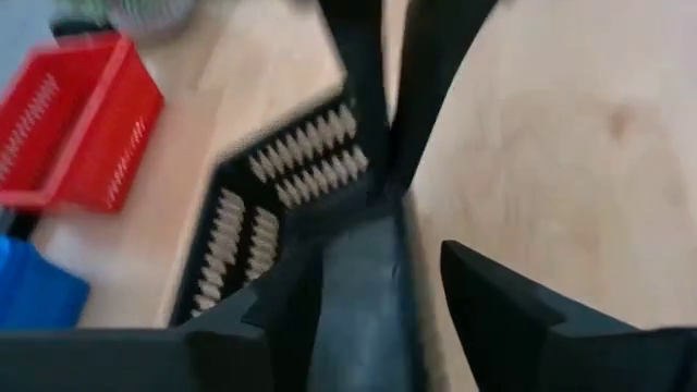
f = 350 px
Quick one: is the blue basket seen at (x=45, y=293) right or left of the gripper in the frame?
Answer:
left
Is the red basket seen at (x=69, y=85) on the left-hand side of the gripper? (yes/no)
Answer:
yes
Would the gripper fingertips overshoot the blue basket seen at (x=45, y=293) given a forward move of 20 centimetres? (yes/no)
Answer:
yes
